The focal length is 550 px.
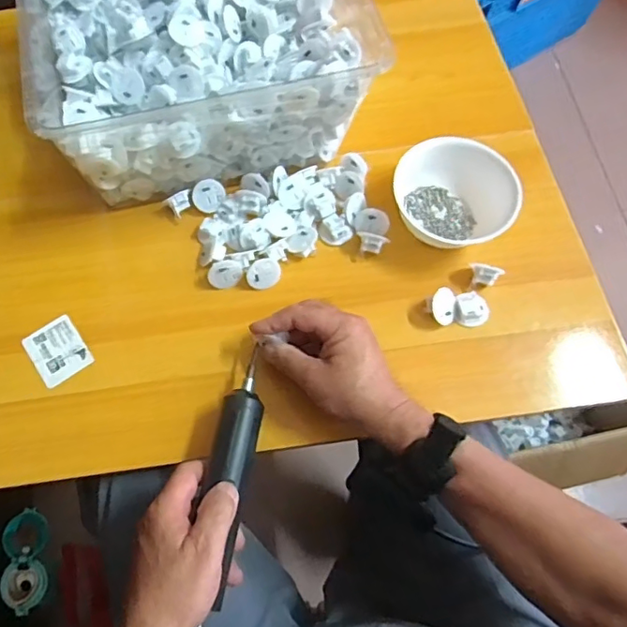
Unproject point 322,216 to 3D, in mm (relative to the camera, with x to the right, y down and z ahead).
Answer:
(4, -96, 552)

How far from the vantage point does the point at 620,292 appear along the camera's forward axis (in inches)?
43.93

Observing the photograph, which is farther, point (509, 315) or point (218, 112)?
point (509, 315)

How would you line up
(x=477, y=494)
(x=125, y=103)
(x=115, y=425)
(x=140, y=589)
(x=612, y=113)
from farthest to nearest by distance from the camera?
(x=612, y=113) > (x=125, y=103) > (x=115, y=425) > (x=477, y=494) > (x=140, y=589)

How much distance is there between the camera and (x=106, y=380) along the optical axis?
487mm

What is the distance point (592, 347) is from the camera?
0.539m

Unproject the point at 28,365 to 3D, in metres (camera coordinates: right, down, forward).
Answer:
(-0.269, 0.048, 0.477)

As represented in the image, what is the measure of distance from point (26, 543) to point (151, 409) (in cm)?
37.9

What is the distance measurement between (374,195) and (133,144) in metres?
0.236

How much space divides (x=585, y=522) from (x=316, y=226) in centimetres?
32.8

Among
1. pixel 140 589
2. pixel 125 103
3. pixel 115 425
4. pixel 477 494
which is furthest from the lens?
pixel 125 103

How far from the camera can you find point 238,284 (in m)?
0.524

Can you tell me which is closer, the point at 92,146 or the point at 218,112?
the point at 92,146

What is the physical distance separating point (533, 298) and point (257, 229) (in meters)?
0.271

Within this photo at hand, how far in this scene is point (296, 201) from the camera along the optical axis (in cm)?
55.7

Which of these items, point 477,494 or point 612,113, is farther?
point 612,113

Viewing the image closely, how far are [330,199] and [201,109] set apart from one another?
15.2cm

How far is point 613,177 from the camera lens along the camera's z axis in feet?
3.928

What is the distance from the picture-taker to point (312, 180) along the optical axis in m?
0.565

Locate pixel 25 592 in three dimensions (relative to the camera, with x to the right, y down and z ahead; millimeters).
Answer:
(-382, 369, 668)

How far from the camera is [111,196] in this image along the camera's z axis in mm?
531

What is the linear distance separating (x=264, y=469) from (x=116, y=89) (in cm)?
66.4

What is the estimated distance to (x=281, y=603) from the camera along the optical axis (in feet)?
1.754
